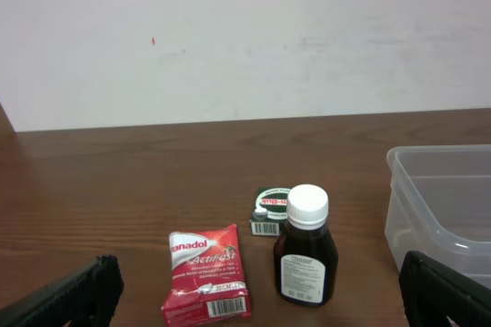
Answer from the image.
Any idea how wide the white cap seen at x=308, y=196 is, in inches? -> The white cap seen at x=308, y=196: about 1.1in.
